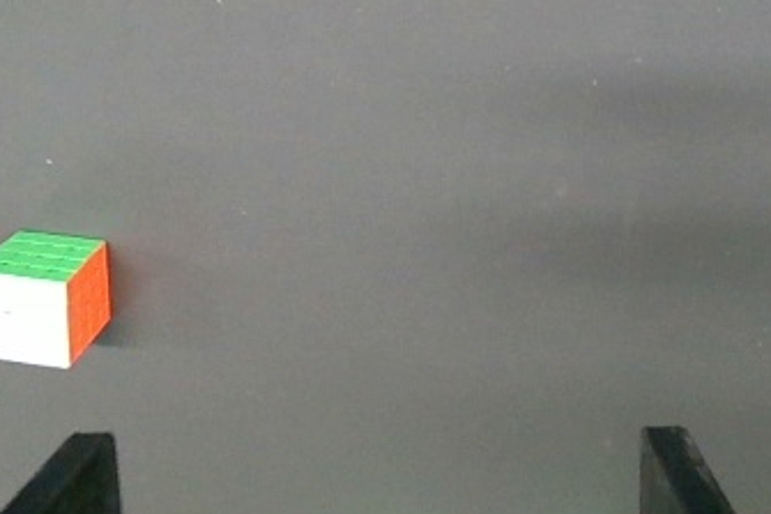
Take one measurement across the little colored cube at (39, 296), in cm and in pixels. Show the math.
Actual size ≈ 8.5 cm
Opposite edges: (39, 231), (39, 365)
Apparent size = 365 - 231 = 134 px
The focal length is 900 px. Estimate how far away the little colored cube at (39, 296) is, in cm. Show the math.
Depth = focal length × actual size / apparent size = 900 × 8.5 / 134 = 57.1 cm
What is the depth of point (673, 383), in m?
0.578
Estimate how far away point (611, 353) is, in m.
0.574
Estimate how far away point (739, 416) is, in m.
0.581
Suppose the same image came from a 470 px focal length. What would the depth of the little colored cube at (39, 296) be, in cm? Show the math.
Depth = focal length × actual size / apparent size = 470 × 8.5 / 134 = 29.8 cm
